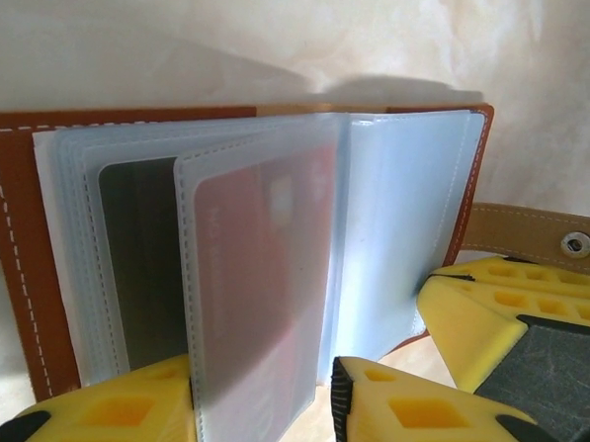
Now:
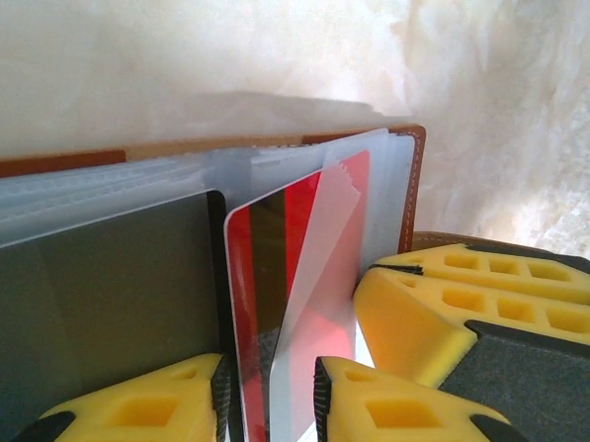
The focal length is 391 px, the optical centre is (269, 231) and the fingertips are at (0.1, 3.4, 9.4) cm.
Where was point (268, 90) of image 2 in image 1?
[323, 53]
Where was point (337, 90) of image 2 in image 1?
[386, 56]
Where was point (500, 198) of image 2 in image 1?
[552, 175]
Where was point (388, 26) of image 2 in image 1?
out of view
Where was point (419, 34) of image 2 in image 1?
[468, 3]
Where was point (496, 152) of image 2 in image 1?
[549, 126]
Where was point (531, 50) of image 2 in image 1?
[586, 20]
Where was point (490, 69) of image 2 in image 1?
[544, 38]
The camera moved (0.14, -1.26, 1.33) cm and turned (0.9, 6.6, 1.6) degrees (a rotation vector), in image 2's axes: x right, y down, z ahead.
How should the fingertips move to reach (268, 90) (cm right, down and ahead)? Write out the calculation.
Same point in image 1: (323, 53)
Lens distortion: small
Without the rotation = (323, 53) rotated by (-0.9, -6.6, -1.6) degrees = (273, 61)
Shift in y = 61 − 90 = -29 px
Pixels from centre = 61 − 231 = -170 px
Depth = (focal length × move down − pixels from centre × move ahead) ÷ shift = (391 × (-1.26) − (-170) × 1.33) ÷ (-29) = (-492.66 − (-226.1)) ÷ (-29) = -266.56 ÷ (-29) = 9.2 cm
Right of the camera = (x − centre x) × depth ÷ focal length = (268 − 269) × 9.2 ÷ 391 = 0.0 cm
Down from the camera = (y − centre y) × depth ÷ focal length = (90 − 231) × 9.2 ÷ 391 = -3.3 cm
From the fingertips = (right, down, depth) − fingertips = (0.0, -3.3, 9.2) − (0.1, 3.4, 9.4) = (-0.1, -6.7, -0.2) cm
If I closed now, would that point be between the fingertips? no
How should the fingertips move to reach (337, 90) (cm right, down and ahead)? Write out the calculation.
Same point in image 1: (386, 56)
Lens distortion: small
Without the rotation = (386, 56) rotated by (-0.9, -6.6, -1.6) degrees = (333, 65)
Shift in y = 65 − 90 = -25 px
Pixels from centre = 65 − 231 = -166 px
Depth = (focal length × move down − pixels from centre × move ahead) ÷ shift = (391 × (-1.26) − (-166) × 1.33) ÷ (-25) = (-492.66 − (-220.78)) ÷ (-25) = -271.88 ÷ (-25) = 10.9 cm
Right of the camera = (x − centre x) × depth ÷ focal length = (337 − 269) × 10.9 ÷ 391 = 1.9 cm
Down from the camera = (y − centre y) × depth ÷ focal length = (90 − 231) × 10.9 ÷ 391 = -3.9 cm
From the fingertips = (right, down, depth) − fingertips = (1.9, -3.9, 10.9) − (0.1, 3.4, 9.4) = (1.8, -7.3, 1.5) cm
If I closed now, would that point be between the fingertips? no
